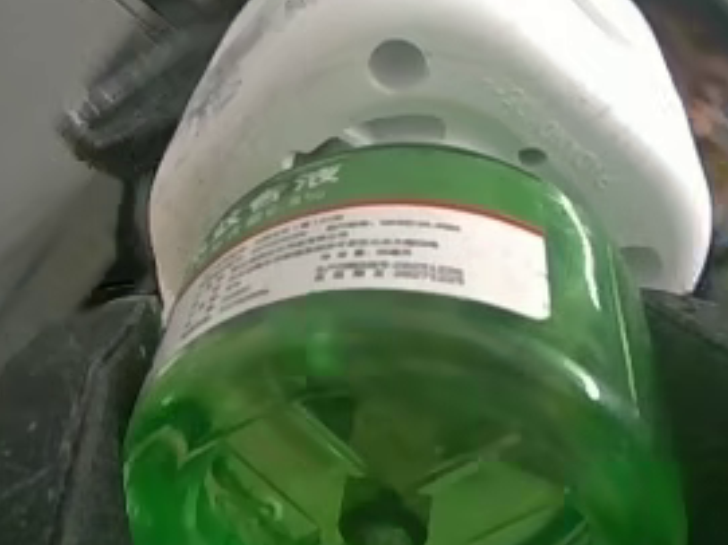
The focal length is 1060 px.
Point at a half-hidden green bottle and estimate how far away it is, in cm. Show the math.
Location: (404, 500)
Opposite edges: (126, 487), (648, 383)
Apparent span = sqrt((648 - 126)^2 + (487 - 383)^2) = 532 px
Actual span: about 4.0 cm
Distance = focal length * actual span / apparent span = 1060 * 4.0 / 532 = 8.0 cm
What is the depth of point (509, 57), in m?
0.102
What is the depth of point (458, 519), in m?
0.081
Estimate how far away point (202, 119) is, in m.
0.117
